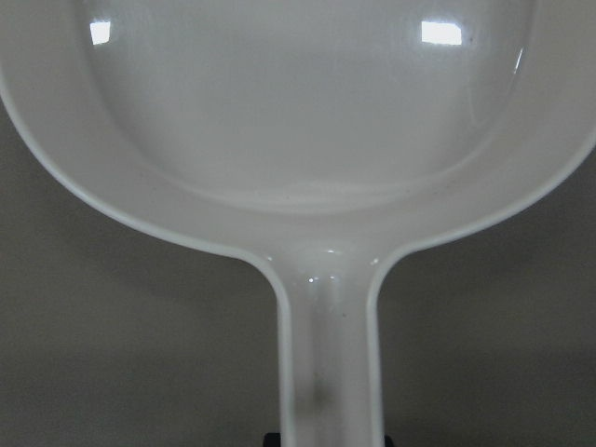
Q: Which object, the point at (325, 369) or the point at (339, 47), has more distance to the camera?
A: the point at (339, 47)
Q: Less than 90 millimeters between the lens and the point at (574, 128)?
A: no
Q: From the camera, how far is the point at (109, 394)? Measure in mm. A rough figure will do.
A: approx. 205 millimeters
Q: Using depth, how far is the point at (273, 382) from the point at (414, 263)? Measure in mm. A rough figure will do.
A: approx. 86 millimeters
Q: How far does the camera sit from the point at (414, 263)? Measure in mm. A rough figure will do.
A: approx. 202 millimeters
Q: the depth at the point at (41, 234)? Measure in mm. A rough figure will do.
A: approx. 195 millimeters
